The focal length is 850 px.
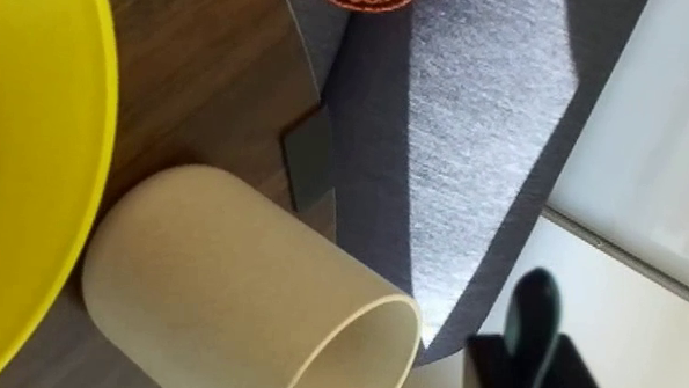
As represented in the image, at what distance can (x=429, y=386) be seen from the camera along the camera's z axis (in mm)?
1819

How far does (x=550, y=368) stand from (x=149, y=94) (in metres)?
0.20

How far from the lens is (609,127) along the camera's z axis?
1712 mm

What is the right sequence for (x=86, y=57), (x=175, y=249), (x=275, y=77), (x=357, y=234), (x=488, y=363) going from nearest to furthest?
1. (x=488, y=363)
2. (x=86, y=57)
3. (x=175, y=249)
4. (x=275, y=77)
5. (x=357, y=234)

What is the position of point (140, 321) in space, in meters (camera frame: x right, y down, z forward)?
(-0.072, 0.046, 0.302)

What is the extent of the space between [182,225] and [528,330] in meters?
0.18

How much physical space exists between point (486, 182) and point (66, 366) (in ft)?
4.41

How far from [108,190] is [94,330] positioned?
67mm

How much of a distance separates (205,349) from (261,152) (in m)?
0.11

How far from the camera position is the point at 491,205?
5.439ft

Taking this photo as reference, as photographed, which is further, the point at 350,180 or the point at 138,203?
the point at 350,180

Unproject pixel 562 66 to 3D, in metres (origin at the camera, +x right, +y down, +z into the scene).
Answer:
(0.392, -0.227, 1.546)

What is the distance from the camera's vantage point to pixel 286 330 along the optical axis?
0.27m

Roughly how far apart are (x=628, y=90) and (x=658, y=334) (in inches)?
19.16

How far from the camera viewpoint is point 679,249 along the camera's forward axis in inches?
64.42

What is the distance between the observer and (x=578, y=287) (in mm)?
1788

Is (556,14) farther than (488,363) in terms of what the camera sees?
Yes

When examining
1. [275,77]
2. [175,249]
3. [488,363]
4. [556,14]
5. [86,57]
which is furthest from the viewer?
[556,14]

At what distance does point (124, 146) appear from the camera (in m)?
0.31

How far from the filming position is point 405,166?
156.8 centimetres

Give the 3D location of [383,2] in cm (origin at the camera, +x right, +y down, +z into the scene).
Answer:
(3.9, -18.2, 83.8)

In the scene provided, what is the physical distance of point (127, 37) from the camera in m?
0.29

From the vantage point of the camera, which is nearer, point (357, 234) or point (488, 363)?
point (488, 363)
